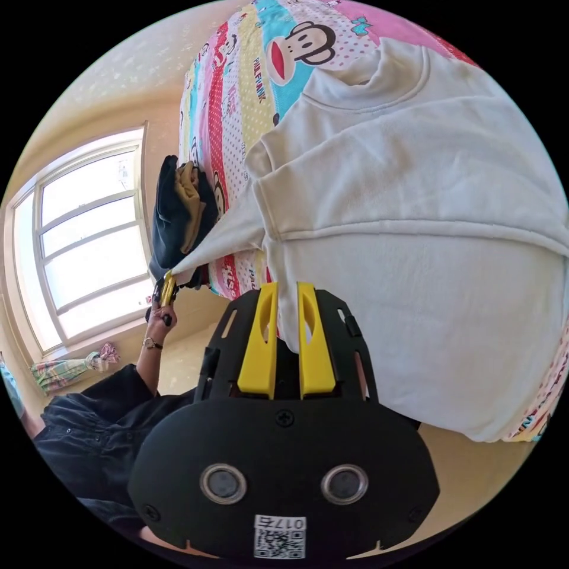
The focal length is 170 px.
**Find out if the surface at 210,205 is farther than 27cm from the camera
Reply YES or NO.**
YES

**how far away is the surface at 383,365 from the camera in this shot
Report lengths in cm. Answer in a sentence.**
I'd estimate 18.9cm.

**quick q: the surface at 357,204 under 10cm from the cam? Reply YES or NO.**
NO

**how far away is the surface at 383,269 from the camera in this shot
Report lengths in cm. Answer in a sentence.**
I'd estimate 17.8cm.

